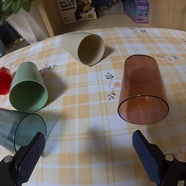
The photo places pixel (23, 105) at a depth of 7.9in.
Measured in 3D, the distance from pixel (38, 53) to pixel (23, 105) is 8.5in.
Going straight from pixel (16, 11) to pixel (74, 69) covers 10.7in.
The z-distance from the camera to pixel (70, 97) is 8.5in.
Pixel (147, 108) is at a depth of 6.0in.
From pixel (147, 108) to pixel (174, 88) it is 3.9in.
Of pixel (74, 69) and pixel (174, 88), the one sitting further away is pixel (74, 69).
